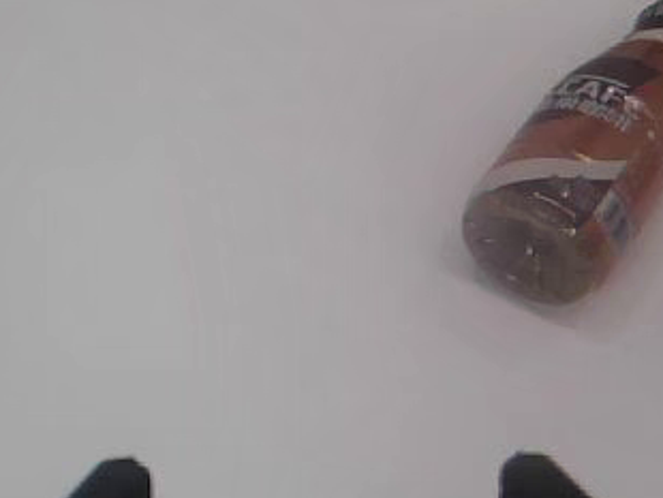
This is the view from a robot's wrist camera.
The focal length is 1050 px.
**how much farther is the point at [16, 137] compared to the point at [629, 458]
A) 10.2 centimetres
B) 5.3 centimetres**
A

**How far away does the point at [651, 142] sit from the point where this was shot?
A) 86.0 centimetres
B) 17.8 centimetres
C) 39.1 centimetres**
C

**Camera-to-point at [281, 496] range?
A) 36.5 centimetres
B) 72.9 centimetres**
A

**Please report how much more distance separates the camera from the point at [341, 33] than from the point at [413, 419].
A) 21.3 centimetres
B) 37.0 centimetres
C) 12.2 centimetres**
C

**distance camera the point at [317, 488]
A) 36.6 centimetres
B) 69.4 centimetres**
A

**What's the as-the-crow-flies distance from the point at [629, 458] to the point at [651, 142]?
A) 38.4 centimetres
B) 11.5 centimetres
C) 6.3 centimetres
D) 21.0 centimetres**
B

